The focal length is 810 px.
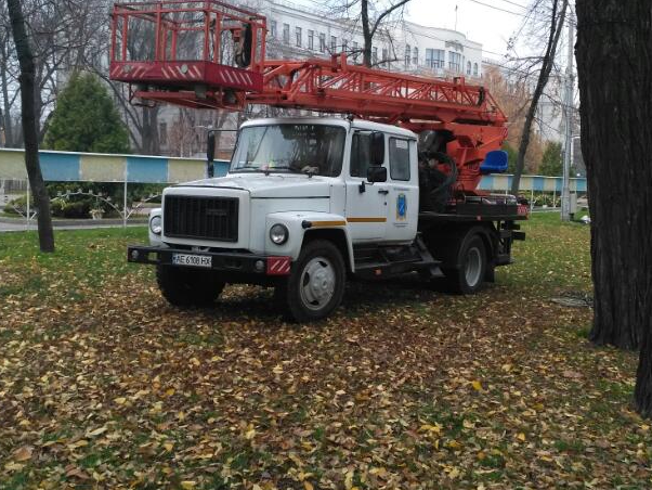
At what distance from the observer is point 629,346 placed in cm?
831

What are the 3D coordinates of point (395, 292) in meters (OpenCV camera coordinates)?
(1.05, 0.71, 12.12)

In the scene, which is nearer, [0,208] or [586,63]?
[586,63]

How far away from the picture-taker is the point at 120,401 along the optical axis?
20.3 feet

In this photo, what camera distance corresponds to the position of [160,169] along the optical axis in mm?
24086

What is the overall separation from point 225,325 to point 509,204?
6.07 meters

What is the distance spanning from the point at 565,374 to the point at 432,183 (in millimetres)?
5359

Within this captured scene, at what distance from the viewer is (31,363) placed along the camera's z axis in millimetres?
7143

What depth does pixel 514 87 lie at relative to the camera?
1055 inches

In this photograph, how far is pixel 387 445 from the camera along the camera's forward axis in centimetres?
551

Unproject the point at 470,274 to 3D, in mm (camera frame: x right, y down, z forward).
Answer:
(2221, 457, 12326)

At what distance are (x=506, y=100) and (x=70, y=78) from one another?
24.1m

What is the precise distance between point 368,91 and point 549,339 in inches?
182

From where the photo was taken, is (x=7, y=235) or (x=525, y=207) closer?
(x=525, y=207)

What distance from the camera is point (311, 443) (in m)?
5.46

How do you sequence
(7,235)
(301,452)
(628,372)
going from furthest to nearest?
(7,235)
(628,372)
(301,452)

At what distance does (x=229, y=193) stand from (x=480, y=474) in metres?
4.73

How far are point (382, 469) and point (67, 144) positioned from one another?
35.5 m

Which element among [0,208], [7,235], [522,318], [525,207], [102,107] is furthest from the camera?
[102,107]

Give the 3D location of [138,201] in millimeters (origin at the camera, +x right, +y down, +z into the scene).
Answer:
(-6176, -1444, 26657)

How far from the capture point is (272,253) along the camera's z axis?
28.7 ft

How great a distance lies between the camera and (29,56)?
13679 mm

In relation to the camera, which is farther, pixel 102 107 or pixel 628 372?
pixel 102 107
